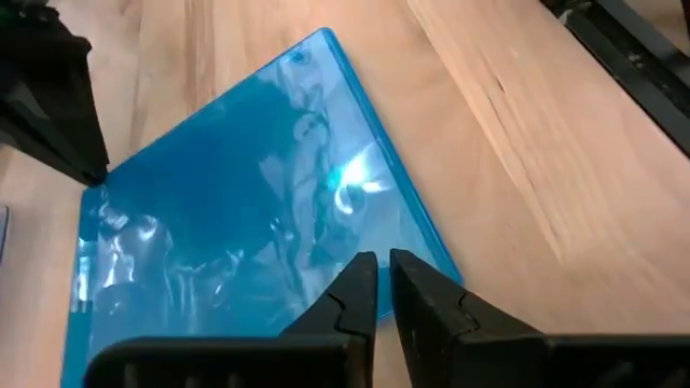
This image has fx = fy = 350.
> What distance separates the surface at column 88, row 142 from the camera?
Approximately 18.8 centimeters.
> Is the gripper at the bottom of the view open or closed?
The gripper looks nearly closed, with only a narrow gap between its black fingertips.
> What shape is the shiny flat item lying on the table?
Rectangular with rounded corners
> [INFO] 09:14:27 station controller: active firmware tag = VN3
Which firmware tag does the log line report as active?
The active firmware tag is VN3.
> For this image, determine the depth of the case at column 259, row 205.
Around 17.8 centimeters.
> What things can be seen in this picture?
A shiny blue flat case or sleeve on a wooden surface, with black gripper parts and other black hardware around the edges.
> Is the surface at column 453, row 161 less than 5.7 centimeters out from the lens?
No
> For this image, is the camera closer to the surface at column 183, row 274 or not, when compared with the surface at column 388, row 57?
No
